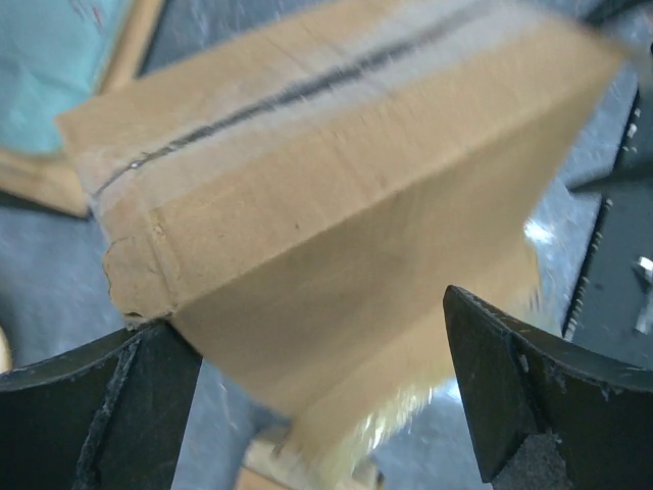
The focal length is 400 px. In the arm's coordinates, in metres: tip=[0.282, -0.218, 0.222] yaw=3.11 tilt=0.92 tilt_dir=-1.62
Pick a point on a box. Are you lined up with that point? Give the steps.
Box: pixel (296, 186)
Where the gripper would land if lowered vertically: (326, 277)
Gap right in the picture ≈ -0.010 m
Gap up in the picture ≈ 0.037 m
Picture right, in the arm's axes = (cos(yaw), sin(yaw)) = (cos(3.11), sin(3.11)) = (-1.000, 0.032)
Picture up, in the arm's axes = (-sin(yaw), cos(yaw)) = (-0.032, -1.000)
Move = gap right × picture right + gap up × picture up = -0.010 × (-1.000, 0.032) + 0.037 × (-0.032, -1.000) = (0.009, -0.037) m
New position = tip + move = (0.282, -0.218) + (0.009, -0.037) = (0.291, -0.255) m
Distance to move = √(0.009² + (-0.037)²) = 0.038 m
Lined up (within 0.02 m)? 0.038 ≥ 0.02, so no
